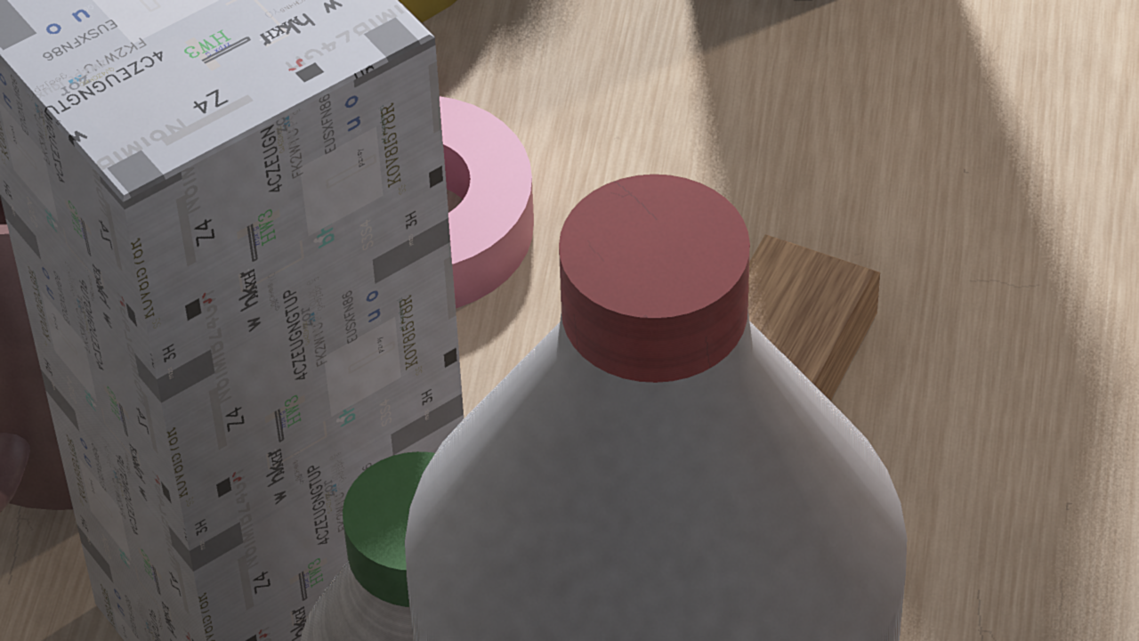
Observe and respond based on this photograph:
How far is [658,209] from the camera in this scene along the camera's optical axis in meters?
0.52

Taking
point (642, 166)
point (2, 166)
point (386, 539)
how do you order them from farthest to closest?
1. point (642, 166)
2. point (2, 166)
3. point (386, 539)

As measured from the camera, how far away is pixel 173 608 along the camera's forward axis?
0.78m

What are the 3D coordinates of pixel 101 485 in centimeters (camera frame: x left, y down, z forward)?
(11.2, 3.9, 78.1)

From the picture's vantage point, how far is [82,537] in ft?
2.71

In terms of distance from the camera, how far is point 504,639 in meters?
0.55

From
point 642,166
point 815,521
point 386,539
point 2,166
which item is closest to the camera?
point 815,521

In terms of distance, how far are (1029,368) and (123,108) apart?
0.32m

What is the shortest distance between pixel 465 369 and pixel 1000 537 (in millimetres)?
154

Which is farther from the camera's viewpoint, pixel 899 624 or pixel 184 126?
pixel 184 126

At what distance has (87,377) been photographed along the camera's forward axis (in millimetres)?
742

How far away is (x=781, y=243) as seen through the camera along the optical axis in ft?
2.95

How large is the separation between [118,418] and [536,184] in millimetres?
233

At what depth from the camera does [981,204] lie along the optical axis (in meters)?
0.93

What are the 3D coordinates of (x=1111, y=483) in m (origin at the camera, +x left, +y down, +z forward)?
(-0.144, 0.043, 0.868)

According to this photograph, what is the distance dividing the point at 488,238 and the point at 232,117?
24.6cm

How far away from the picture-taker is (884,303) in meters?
0.91

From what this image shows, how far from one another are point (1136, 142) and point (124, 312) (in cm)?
36.8

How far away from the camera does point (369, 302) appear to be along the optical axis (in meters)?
0.72

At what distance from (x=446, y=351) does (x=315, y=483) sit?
0.141 feet

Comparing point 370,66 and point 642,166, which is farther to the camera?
point 642,166

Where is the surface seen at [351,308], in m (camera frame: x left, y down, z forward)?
(0.048, -0.003, 0.719)

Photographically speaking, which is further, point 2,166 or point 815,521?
point 2,166
